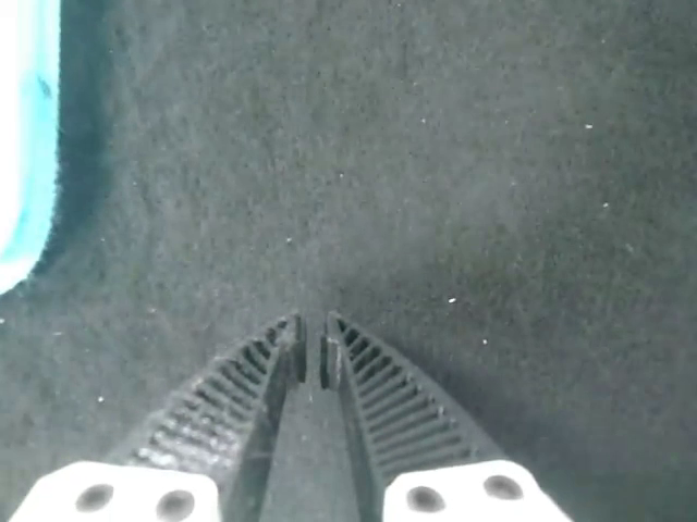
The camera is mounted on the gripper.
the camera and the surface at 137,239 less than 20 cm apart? yep
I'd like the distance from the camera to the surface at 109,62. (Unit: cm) 15.5 cm
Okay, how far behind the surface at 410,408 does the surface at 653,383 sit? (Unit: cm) 3.7 cm
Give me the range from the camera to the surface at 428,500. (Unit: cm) 7.7 cm
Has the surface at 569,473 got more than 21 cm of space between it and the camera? nope
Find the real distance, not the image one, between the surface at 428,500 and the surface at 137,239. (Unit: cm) 11.4 cm
